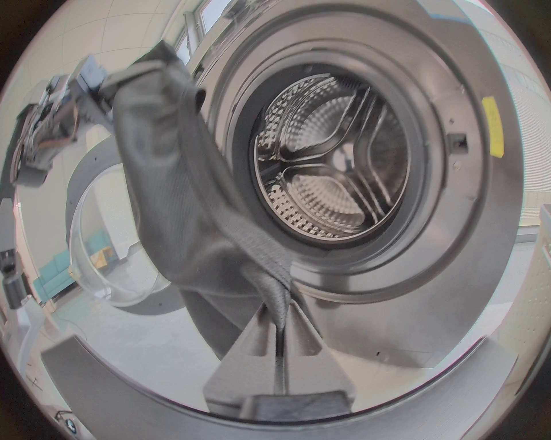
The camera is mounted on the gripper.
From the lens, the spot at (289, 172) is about 55.9cm away.
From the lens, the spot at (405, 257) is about 15.1cm away.
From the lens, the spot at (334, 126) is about 39.2cm away.
